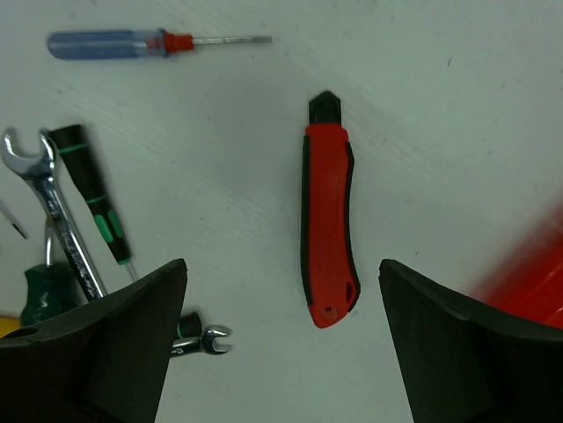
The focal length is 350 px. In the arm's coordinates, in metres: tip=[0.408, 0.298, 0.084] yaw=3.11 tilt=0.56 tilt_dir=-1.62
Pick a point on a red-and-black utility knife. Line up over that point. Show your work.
Red-and-black utility knife: at (328, 238)
Where the gripper would land: (280, 207)
Gap right in the image ~ 0.032 m
Gap up in the image ~ -0.017 m
Image right, in the arm's axes = (cos(yaw), sin(yaw)) = (cos(3.11), sin(3.11)) = (-1.000, 0.032)
Image up, in the arm's axes = (-sin(yaw), cos(yaw)) = (-0.032, -1.000)
Move = gap right * image right + gap up * image up = 0.032 * (-1.000, 0.032) + (-0.017) * (-0.032, -1.000) = (-0.031, 0.018) m
Target = tip + move = (0.408, 0.298) + (-0.031, 0.018) = (0.377, 0.316) m
Distance to move = sqrt((-0.031)**2 + 0.018**2) = 0.036 m
Lined up before the move (within 0.02 m)? 0.036 >= 0.02, so no
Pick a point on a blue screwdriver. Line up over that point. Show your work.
Blue screwdriver: at (133, 44)
Where the gripper would land: (280, 207)
Gap right in the image ~ -0.085 m
Gap up in the image ~ 0.103 m
Image right, in the arm's axes = (cos(yaw), sin(yaw)) = (cos(3.11), sin(3.11)) = (-1.000, 0.032)
Image up, in the arm's axes = (-sin(yaw), cos(yaw)) = (-0.032, -1.000)
Move = gap right * image right + gap up * image up = -0.085 * (-1.000, 0.032) + 0.103 * (-0.032, -1.000) = (0.082, -0.106) m
Target = tip + move = (0.408, 0.298) + (0.082, -0.106) = (0.490, 0.192) m
Distance to move = sqrt(0.082**2 + (-0.106)**2) = 0.134 m
Lined up before the move (within 0.02 m)? 0.134 >= 0.02, so no
